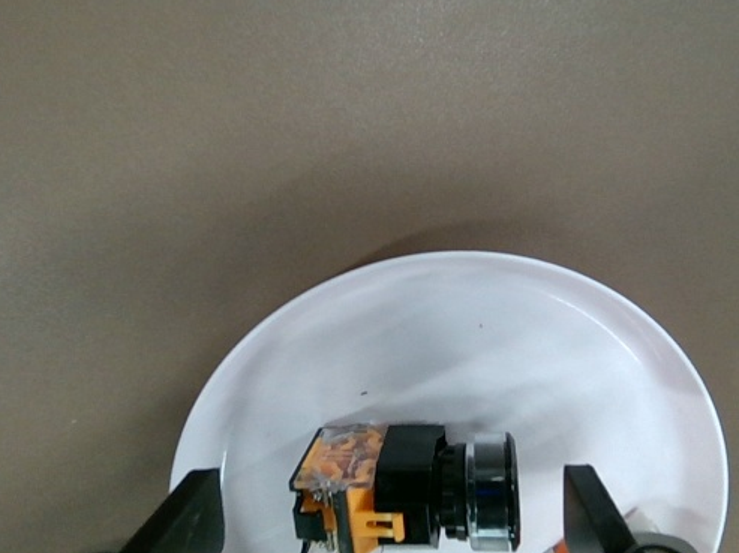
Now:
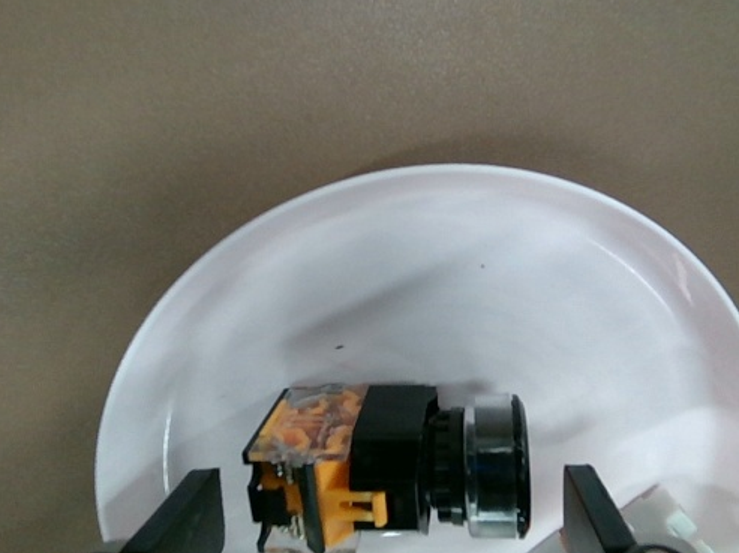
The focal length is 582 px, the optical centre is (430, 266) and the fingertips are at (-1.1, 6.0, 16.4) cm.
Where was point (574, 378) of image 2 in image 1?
[560, 417]
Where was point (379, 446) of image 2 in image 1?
[397, 476]
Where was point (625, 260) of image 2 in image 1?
[600, 320]
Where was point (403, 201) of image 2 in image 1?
[416, 275]
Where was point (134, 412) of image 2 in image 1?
[198, 450]
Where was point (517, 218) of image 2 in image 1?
[509, 287]
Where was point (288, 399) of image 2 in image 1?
[322, 437]
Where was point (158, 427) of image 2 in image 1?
[216, 461]
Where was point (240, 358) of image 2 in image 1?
[283, 404]
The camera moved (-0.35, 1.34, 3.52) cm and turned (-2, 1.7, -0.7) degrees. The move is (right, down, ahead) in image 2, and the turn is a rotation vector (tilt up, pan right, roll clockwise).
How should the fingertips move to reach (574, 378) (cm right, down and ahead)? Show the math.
In image 1: (560, 417)
Lens distortion: small
Corrected for the turn = (560, 417) rotated by (2, -1.7, 0.7) degrees = (539, 396)
Disparity in x = 539 - 574 = -35 px
Pixels from centre = 539 - 430 = 109 px
Depth = (focal length * move right - pixels from centre * move ahead) / disparity = (582 * (-0.35) - 109 * 3.52) / (-35) = (-203.7 - 383.68) / (-35) = -587.38 / (-35) = 16.8 cm
Right of the camera = (x - centre x) * depth / focal length = (574 - 430) * 16.8 / 582 = 4.2 cm
Down from the camera = (y - centre y) * depth / focal length = (378 - 266) * 16.8 / 582 = 3.2 cm
From the fingertips = (right, down, depth) - fingertips = (4.2, 3.2, 16.8) - (-1.1, 6.0, 16.4) = (5.3, -2.8, 0.4) cm
Would the fingertips close on that exact spot? no
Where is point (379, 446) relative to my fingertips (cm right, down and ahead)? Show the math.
In image 1: (397, 476)
Lens distortion: small
Corrected for the turn = (397, 476) rotated by (2, -1.7, 0.7) degrees = (378, 453)
Disparity in y = 453 - 446 = 7 px, too small to triangulate
Depth ≈ 13.5 cm
Right of the camera = (x - centre x) * depth / focal length = (379 - 430) * 13.5 / 582 = -1.2 cm
Down from the camera = (y - centre y) * depth / focal length = (446 - 266) * 13.5 / 582 = 4.2 cm
From the fingertips = (right, down, depth) - fingertips = (-1.2, 4.2, 13.5) - (-1.1, 6.0, 16.4) = (-0.1, -1.8, -2.9) cm
Would the fingertips close on that exact spot? no
